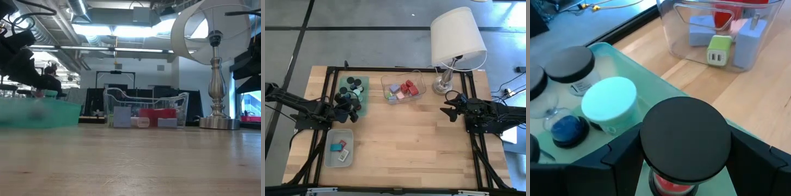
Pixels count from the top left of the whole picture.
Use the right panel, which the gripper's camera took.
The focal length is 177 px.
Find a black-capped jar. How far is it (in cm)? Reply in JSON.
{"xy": [684, 138], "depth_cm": 8.7}
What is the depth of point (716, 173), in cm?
8.0
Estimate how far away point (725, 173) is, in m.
0.185
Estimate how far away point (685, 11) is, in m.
0.237
